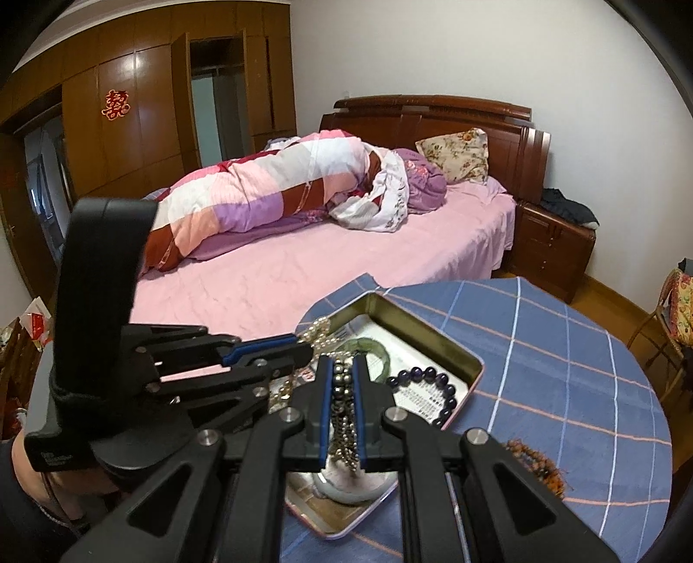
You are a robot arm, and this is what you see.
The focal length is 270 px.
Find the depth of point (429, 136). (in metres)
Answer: around 1.516 m
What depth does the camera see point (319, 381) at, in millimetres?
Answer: around 98 mm
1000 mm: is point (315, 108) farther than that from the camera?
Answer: yes
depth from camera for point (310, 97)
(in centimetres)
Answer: around 234.7 cm
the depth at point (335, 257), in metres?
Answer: around 0.750 m
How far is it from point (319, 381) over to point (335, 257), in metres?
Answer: around 0.667 m
